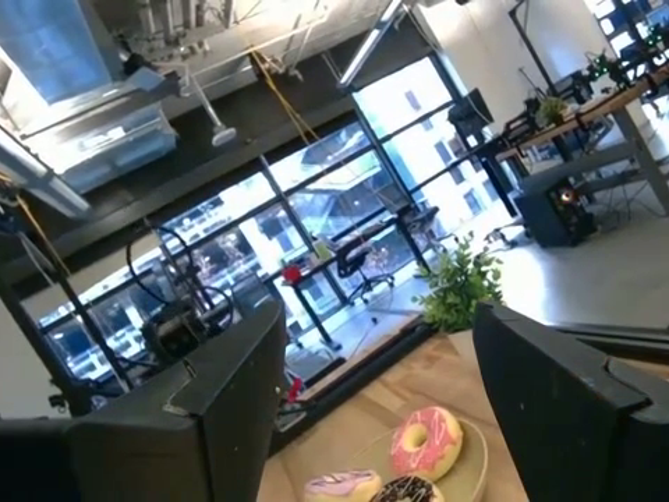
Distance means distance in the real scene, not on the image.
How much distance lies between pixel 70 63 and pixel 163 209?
1847 millimetres

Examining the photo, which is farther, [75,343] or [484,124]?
[484,124]

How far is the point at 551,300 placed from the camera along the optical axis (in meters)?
2.69

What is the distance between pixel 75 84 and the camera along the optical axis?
2.71 m

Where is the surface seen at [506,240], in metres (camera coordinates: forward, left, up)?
(4.259, -1.635, 0.100)

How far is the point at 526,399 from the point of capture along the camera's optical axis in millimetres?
83

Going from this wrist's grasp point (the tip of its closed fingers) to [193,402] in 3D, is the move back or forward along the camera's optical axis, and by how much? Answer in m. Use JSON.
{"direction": "back", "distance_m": 0.049}

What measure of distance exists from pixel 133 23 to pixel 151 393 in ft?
11.93

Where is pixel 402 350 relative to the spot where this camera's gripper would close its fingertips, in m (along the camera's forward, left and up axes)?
(0.699, -0.108, -0.160)

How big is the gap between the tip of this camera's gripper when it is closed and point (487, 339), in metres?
0.02

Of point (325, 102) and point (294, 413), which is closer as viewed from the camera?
point (294, 413)

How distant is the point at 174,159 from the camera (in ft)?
14.19

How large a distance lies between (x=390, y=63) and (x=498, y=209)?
1929 mm

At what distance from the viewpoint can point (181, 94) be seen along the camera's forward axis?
3.79 meters

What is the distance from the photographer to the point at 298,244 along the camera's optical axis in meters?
4.49

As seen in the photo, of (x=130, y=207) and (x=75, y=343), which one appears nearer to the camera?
(x=75, y=343)

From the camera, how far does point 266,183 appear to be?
449.9 cm

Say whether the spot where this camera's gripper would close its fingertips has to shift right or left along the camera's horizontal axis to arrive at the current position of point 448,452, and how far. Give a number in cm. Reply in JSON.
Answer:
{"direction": "right", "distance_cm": 9.6}

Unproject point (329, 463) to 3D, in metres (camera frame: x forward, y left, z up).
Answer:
(0.600, 0.006, -0.280)

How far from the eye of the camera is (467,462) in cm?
43.5

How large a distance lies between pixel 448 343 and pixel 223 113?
427.7 centimetres

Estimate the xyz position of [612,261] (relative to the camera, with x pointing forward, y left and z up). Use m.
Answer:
(2.722, -1.706, -0.064)

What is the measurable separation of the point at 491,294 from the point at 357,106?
447.0 cm

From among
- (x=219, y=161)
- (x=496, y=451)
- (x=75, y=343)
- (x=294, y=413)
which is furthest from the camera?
(x=219, y=161)

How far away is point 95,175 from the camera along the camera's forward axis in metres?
3.93

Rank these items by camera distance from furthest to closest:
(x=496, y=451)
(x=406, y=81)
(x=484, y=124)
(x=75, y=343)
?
1. (x=406, y=81)
2. (x=484, y=124)
3. (x=75, y=343)
4. (x=496, y=451)

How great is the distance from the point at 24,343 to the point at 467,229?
3.87 metres
